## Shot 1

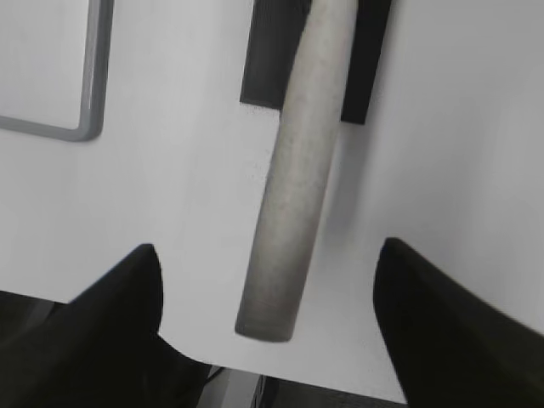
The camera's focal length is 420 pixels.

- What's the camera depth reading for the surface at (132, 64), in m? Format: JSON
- {"value_m": 0.261}
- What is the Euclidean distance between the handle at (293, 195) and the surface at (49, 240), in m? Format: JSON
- {"value_m": 0.234}
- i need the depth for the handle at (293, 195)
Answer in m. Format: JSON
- {"value_m": 0.124}
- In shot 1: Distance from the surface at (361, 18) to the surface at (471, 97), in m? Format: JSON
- {"value_m": 0.082}
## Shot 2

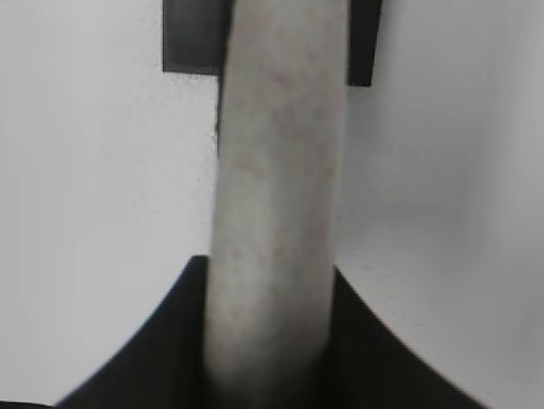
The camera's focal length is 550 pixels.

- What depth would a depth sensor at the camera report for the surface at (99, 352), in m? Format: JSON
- {"value_m": 0.257}
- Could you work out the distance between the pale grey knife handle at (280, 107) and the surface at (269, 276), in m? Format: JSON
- {"value_m": 0.024}
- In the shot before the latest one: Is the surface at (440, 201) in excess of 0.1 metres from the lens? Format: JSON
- {"value": true}
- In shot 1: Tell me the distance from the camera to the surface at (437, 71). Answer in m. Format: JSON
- {"value_m": 0.253}
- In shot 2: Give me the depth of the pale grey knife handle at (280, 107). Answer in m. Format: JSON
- {"value_m": 0.076}
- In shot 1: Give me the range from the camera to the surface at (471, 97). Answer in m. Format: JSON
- {"value_m": 0.256}
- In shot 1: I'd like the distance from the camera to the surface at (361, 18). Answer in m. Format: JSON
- {"value_m": 0.244}
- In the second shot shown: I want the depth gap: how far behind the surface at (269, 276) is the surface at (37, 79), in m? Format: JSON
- {"value_m": 0.128}
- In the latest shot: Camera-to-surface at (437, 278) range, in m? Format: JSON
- {"value_m": 0.244}
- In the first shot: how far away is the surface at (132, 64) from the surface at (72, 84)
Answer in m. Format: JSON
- {"value_m": 0.039}
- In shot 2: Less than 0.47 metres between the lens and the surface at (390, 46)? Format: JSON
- {"value": true}
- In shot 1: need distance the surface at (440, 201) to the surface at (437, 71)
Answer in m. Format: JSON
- {"value_m": 0.081}
